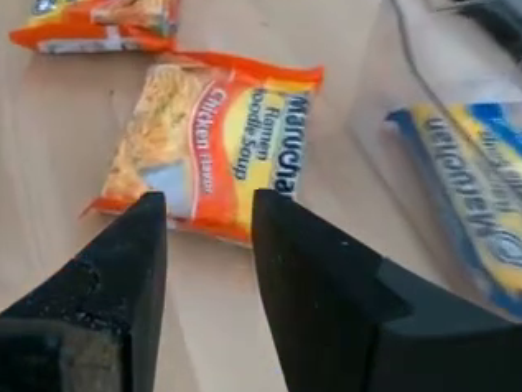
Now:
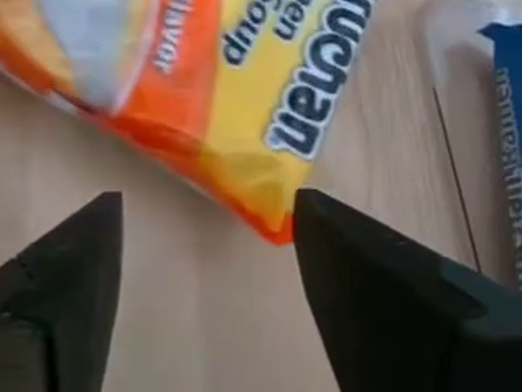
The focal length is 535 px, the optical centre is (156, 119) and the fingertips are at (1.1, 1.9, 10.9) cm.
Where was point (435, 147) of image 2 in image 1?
[379, 185]
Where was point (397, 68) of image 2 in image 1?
[346, 153]
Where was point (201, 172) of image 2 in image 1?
[239, 232]
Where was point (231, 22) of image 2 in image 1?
[234, 161]
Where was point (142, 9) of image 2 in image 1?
[190, 168]
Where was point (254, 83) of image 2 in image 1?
[254, 185]
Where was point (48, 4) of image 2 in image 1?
[149, 179]
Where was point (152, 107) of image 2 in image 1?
[208, 210]
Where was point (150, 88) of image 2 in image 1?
[205, 201]
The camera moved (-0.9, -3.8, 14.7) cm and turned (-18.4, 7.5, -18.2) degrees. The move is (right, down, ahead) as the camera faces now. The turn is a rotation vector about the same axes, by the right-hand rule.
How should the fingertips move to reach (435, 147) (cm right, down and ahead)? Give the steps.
Match in image 1: (379, 185)
Lens distortion: small
Without the rotation = (379, 185) rotated by (18.4, -7.5, 18.2) degrees = (297, 68)
Parallax in x = 297 - 435 = -138 px
Pixels from centre = 297 - 156 = 141 px
Depth = (focal length · move right - pixels from centre · move ahead) / parallax = (535 · (-0.9) - 141 · 14.7) / (-138) = (-481.5 - 2072.7) / (-138) = -2554.2 / (-138) = 18.5 cm
Right of the camera = (x - centre x) · depth / focal length = (435 - 156) · 18.5 / 535 = 9.6 cm
Down from the camera = (y - centre y) · depth / focal length = (147 - 119) · 18.5 / 535 = 1.0 cm
Offset = (right, down, depth) - fingertips = (9.6, 1.0, 18.5) - (1.1, 1.9, 10.9) = (8.5, -0.9, 7.6) cm
Between the fingers? no
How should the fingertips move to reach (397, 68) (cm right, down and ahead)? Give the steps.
Match in image 1: (346, 153)
Lens distortion: small
Without the rotation = (346, 153) rotated by (18.4, -7.5, 18.2) degrees = (280, 29)
Parallax in x = 280 - 397 = -117 px
Pixels from centre = 280 - 156 = 124 px
Depth = (focal length · move right - pixels from centre · move ahead) / parallax = (535 · (-0.9) - 124 · 14.7) / (-117) = (-481.5 - 1822.8) / (-117) = -2304.3 / (-117) = 19.7 cm
Right of the camera = (x - centre x) · depth / focal length = (397 - 156) · 19.7 / 535 = 8.9 cm
Down from the camera = (y - centre y) · depth / focal length = (68 - 119) · 19.7 / 535 = -1.9 cm
Offset = (right, down, depth) - fingertips = (8.9, -1.9, 19.7) - (1.1, 1.9, 10.9) = (7.8, -3.8, 8.8) cm
Between the fingers? no
